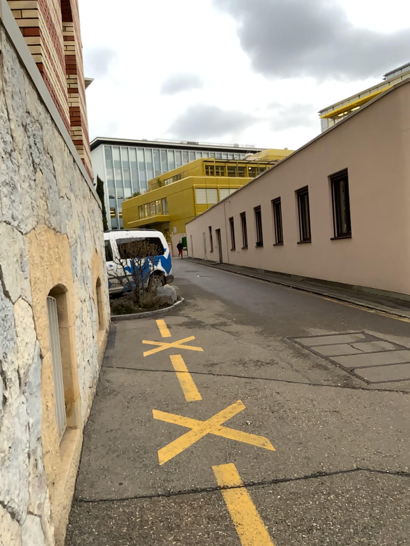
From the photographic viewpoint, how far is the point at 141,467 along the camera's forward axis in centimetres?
293

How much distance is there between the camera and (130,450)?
3.16 metres

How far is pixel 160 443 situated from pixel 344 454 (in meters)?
1.25

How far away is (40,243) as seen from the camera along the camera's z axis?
7.90 ft

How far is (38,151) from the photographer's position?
245 centimetres

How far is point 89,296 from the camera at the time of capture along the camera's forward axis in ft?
16.3

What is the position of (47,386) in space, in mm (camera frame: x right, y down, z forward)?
(-740, 562, 2150)

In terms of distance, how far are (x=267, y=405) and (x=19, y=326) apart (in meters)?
2.74

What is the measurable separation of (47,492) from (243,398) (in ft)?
7.85

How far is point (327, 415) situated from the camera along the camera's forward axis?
364 cm

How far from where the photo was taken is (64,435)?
2.98 meters

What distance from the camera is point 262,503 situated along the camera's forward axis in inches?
98.0

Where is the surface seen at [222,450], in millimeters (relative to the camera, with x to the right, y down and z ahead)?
(124, 1258, 3133)

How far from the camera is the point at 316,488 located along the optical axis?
8.57 feet

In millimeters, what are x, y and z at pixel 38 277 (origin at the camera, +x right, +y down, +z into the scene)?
(-822, 51, 2264)

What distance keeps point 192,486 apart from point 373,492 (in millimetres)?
1028
